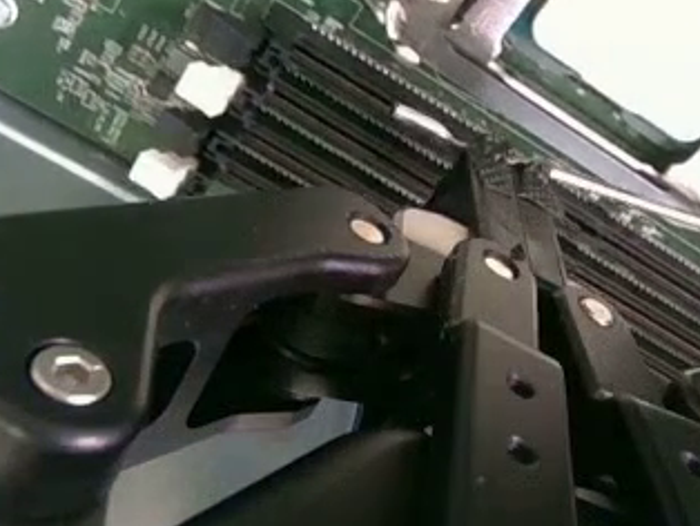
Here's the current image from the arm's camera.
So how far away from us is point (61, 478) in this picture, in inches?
around 2.7in

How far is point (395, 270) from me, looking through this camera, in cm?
around 11.0cm

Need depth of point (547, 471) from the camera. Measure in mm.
around 80mm

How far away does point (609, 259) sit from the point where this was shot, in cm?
around 17.9cm

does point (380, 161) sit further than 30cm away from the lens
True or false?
false

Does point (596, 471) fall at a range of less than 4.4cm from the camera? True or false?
false

